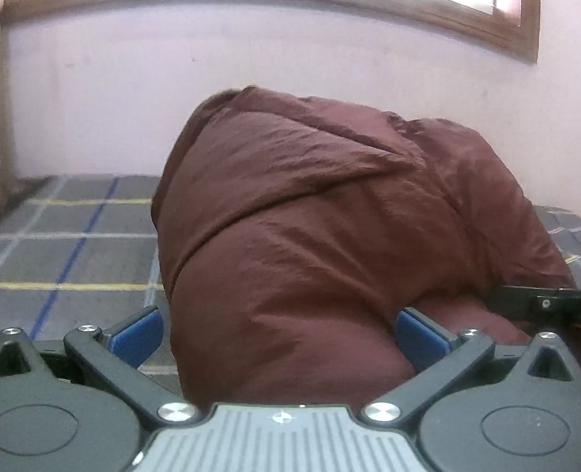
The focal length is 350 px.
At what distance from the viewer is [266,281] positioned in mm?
142

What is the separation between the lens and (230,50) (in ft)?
1.82

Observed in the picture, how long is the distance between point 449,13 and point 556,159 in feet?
1.63

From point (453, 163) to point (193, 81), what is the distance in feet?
1.72

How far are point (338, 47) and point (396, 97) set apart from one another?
0.15 meters

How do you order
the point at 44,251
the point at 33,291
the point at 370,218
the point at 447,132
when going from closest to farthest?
1. the point at 370,218
2. the point at 447,132
3. the point at 33,291
4. the point at 44,251

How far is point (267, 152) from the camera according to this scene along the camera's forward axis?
0.19 meters

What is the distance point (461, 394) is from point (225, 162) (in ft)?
0.57

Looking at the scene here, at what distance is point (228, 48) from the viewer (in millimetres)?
553

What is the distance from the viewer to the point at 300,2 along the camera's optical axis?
527 mm

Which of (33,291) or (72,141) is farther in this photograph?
(72,141)

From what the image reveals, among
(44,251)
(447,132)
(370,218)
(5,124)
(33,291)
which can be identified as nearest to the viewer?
(370,218)

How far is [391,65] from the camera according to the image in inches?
23.51

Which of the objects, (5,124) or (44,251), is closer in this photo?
(44,251)

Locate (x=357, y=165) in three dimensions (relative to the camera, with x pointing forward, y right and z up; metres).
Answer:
(0.172, 0.034, 0.035)

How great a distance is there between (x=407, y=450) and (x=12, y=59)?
32.50 inches

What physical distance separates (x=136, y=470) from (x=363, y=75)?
0.67 meters

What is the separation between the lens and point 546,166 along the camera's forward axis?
0.73 m

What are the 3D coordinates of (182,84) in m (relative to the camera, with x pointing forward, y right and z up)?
(0.570, -0.194, 0.273)

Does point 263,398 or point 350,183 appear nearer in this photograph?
point 263,398

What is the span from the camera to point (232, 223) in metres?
0.17

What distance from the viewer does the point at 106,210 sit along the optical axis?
0.49 metres

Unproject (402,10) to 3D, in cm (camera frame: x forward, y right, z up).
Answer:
(54.7, 21.7, 43.0)
